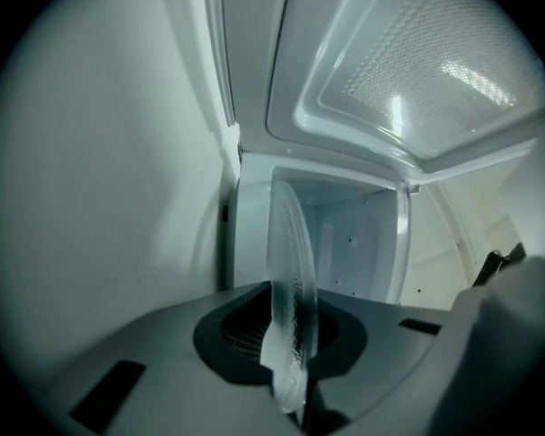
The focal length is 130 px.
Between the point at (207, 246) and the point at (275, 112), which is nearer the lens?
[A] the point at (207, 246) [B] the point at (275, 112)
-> [B]
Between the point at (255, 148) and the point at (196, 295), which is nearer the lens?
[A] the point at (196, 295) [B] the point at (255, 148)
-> [A]
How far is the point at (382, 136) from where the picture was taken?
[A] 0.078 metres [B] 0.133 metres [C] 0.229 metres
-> [A]
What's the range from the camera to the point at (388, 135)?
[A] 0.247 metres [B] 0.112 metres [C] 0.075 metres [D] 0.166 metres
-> [C]
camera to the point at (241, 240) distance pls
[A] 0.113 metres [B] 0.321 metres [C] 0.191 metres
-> [A]
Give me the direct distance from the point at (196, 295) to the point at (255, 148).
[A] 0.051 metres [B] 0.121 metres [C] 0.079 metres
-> [B]
